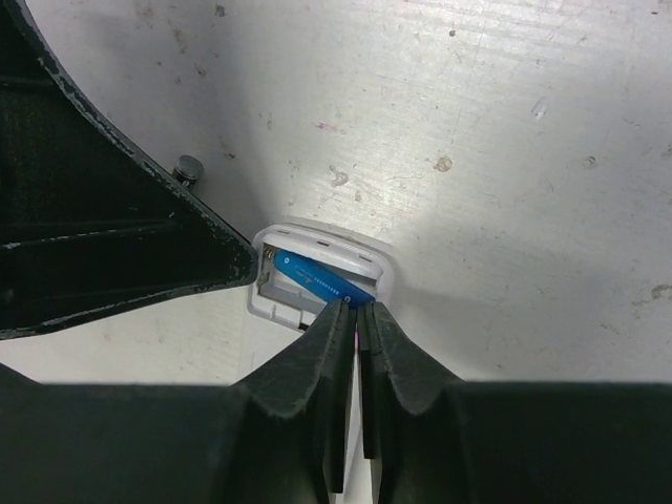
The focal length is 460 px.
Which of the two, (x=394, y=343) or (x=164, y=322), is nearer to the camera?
(x=394, y=343)

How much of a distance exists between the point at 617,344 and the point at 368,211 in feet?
0.309

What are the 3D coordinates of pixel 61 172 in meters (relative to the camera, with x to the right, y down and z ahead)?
(-0.071, -0.021, 0.122)

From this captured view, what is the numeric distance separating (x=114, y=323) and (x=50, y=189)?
133 mm

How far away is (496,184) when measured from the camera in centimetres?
14.2

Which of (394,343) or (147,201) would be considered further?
(147,201)

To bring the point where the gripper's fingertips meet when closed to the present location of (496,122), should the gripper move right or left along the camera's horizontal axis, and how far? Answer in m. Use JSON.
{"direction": "right", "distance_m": 0.043}

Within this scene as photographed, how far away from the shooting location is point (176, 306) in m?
0.215

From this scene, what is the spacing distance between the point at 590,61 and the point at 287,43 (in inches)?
3.74

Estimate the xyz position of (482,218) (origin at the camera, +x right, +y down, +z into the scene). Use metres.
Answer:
(0.048, -0.011, 0.147)

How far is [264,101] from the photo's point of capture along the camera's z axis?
0.541ft

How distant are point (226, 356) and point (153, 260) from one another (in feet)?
0.273

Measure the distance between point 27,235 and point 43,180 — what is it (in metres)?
0.015

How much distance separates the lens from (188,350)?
22.2cm

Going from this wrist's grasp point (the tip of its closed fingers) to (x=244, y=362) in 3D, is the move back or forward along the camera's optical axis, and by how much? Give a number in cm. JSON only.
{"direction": "forward", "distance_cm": 6.1}

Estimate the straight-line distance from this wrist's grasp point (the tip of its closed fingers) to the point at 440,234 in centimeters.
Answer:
3.8

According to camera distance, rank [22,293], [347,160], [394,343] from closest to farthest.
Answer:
[394,343], [22,293], [347,160]

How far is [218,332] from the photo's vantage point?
8.29 inches

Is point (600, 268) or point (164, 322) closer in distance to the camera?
point (600, 268)

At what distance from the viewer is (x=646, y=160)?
12.4cm

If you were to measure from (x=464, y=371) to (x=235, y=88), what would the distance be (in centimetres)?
13.4

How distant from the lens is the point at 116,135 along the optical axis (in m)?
0.124

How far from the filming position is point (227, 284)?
162 mm

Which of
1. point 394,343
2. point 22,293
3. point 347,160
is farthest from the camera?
point 347,160

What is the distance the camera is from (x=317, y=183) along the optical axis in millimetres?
167

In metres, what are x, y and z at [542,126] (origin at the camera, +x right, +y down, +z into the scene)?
(0.061, -0.037, 0.132)

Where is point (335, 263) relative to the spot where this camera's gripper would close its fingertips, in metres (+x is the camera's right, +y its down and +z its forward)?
(-0.006, -0.014, 0.016)
